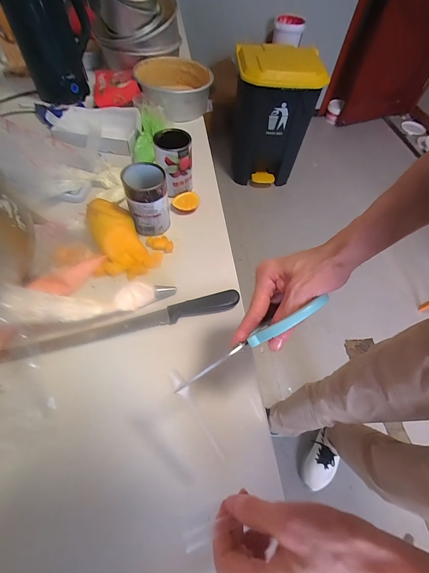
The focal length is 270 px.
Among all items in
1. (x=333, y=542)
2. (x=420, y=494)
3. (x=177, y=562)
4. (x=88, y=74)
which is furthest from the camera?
(x=88, y=74)

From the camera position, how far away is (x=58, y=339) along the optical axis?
0.395m

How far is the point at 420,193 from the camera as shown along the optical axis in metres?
0.288

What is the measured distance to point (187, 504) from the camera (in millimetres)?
313

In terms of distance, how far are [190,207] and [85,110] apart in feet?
1.378

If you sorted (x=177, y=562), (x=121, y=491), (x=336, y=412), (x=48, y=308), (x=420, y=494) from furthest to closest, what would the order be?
(x=336, y=412), (x=420, y=494), (x=48, y=308), (x=121, y=491), (x=177, y=562)

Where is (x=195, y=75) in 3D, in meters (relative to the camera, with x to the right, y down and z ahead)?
(-0.056, -0.630, 0.799)

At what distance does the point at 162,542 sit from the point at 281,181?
2026mm

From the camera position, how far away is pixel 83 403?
35.0 cm

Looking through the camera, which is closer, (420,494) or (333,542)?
(333,542)

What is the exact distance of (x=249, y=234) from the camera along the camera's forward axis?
6.969 feet

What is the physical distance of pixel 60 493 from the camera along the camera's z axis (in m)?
0.306

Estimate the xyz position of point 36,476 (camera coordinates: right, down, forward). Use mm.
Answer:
(-207, 221, 311)

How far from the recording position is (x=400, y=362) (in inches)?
19.13

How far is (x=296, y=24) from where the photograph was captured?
1912 millimetres

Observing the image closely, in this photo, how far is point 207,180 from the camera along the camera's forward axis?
0.990 meters

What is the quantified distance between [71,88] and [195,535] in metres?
1.000

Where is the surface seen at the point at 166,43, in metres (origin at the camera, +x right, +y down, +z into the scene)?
(-0.145, -0.730, 0.806)

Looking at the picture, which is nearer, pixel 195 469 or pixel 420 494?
pixel 195 469

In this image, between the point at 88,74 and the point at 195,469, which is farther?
the point at 88,74

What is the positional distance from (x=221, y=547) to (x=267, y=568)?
0.045 metres

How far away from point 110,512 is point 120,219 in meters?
0.411

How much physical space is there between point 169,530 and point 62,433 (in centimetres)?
16.8
